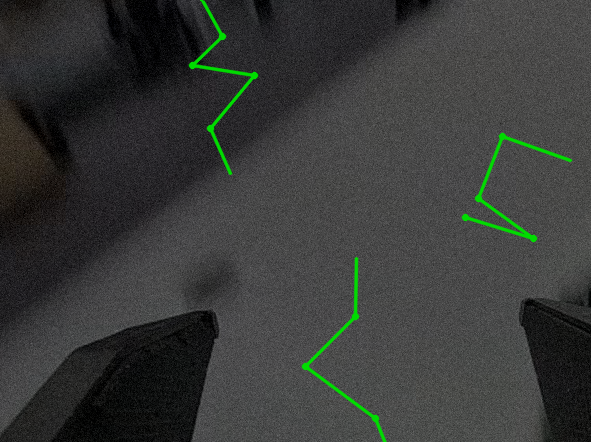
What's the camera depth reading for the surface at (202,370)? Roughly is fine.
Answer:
4 inches.
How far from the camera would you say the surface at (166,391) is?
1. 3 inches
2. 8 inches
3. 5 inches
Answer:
1
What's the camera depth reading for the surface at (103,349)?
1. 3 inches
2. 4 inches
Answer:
1
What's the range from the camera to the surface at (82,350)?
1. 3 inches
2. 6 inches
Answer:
1
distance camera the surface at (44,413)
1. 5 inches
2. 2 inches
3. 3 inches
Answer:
2
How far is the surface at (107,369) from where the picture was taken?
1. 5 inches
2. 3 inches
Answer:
2
